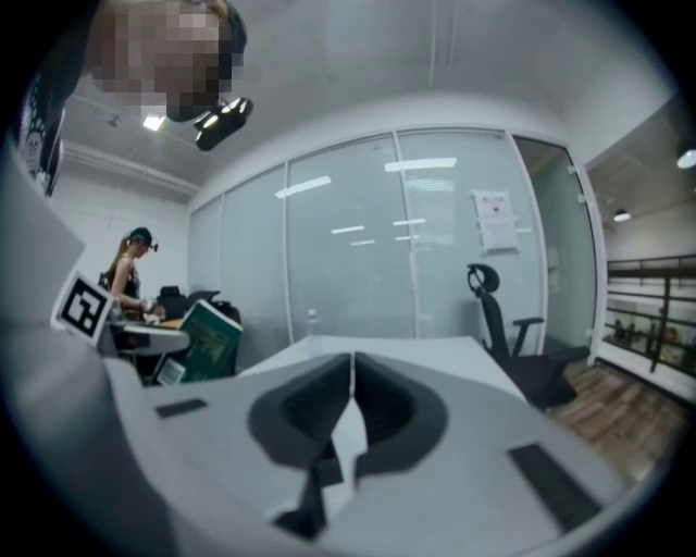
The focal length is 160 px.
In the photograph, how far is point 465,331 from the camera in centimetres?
101.9

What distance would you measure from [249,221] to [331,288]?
4.029ft

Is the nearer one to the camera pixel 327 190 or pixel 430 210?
pixel 430 210

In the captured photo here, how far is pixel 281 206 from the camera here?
145.6 centimetres

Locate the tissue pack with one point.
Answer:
(210, 338)

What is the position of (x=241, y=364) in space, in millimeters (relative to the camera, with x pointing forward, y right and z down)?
(1626, -1376, 1117)

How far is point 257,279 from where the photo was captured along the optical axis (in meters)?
1.526

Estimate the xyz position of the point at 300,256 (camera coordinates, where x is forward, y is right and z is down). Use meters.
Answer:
(1.382, -0.463, -0.161)

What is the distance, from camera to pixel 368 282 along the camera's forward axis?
121.9cm

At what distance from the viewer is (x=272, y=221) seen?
4.857 feet

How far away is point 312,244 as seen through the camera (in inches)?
53.17

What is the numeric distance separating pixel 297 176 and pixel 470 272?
1.654 m

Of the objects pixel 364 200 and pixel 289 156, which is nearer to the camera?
pixel 364 200

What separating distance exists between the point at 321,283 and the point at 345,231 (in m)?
0.468

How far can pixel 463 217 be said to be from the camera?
1.029 metres

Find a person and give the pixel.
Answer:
(128, 271)

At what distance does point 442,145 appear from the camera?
1.053 m

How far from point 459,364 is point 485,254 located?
870mm

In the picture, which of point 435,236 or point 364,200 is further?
point 364,200
